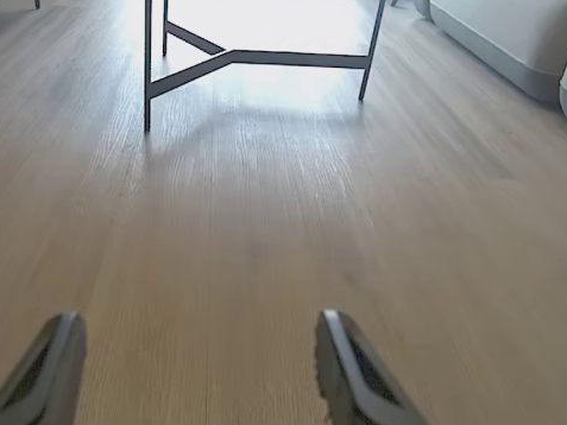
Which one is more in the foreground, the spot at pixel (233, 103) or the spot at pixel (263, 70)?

the spot at pixel (233, 103)

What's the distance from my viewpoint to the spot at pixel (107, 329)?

Its depth is about 0.80 m.

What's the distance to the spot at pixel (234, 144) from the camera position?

Around 1.41 m.

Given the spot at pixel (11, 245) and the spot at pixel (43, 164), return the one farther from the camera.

It would be the spot at pixel (43, 164).

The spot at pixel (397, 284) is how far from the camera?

Approximately 0.99 m.

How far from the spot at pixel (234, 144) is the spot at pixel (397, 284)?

My estimate is 0.60 m.

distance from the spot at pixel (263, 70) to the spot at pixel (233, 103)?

About 0.32 m, straight-line.

